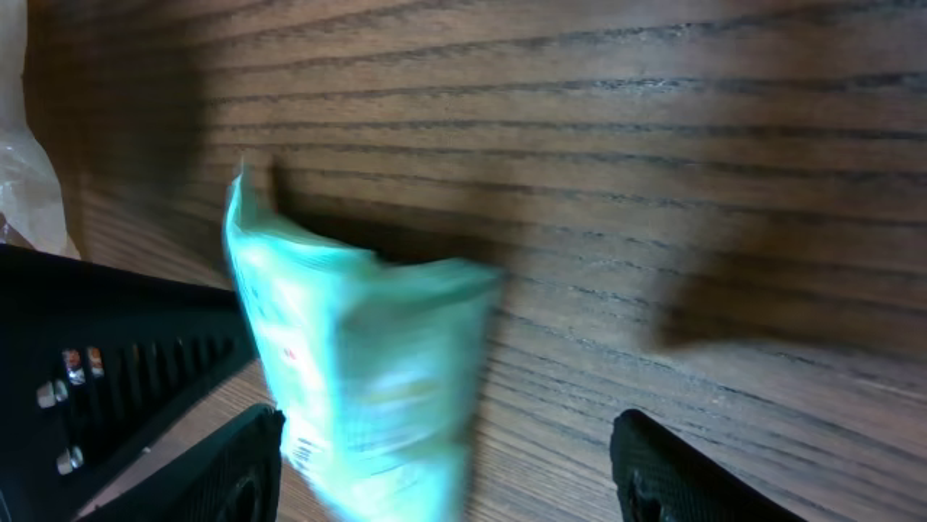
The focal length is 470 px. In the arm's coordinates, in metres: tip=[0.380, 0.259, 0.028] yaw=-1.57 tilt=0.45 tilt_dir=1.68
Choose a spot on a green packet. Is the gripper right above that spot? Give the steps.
Green packet: at (368, 326)
Spot straight below the gripper: (517, 338)
Offset right in the image ≈ -0.031 m
Offset up in the image ≈ 0.007 m
Image right, in the arm's axes = (cos(yaw), sin(yaw)) = (cos(-1.57), sin(-1.57)) = (0.001, -1.000)
Image up, in the arm's axes = (-sin(yaw), cos(yaw)) = (1.000, 0.001)
Move = offset right · image right + offset up · image up = -0.031 · (0.001, -1.000) + 0.007 · (1.000, 0.001) = (0.007, 0.031) m
New position = tip + move = (0.380, 0.259) + (0.007, 0.031) = (0.387, 0.290) m
Distance to move = √(0.007² + 0.031²) = 0.032 m
Lined up (within 0.02 m)? 0.032 ≥ 0.02, so no
